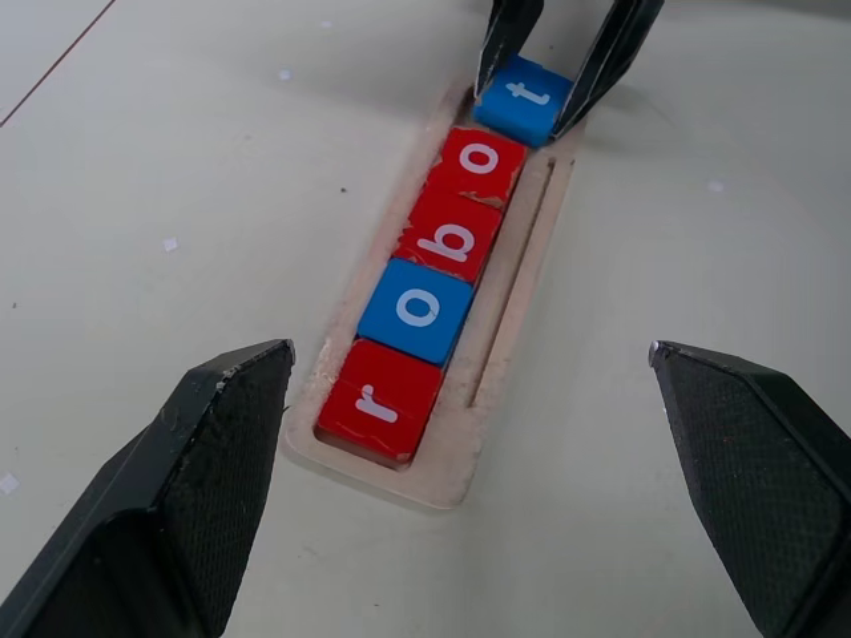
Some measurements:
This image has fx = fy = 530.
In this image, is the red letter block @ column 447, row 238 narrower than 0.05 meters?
yes
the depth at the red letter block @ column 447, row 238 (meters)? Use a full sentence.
The estimated depth of the red letter block @ column 447, row 238 from the camera is 0.185 meters.
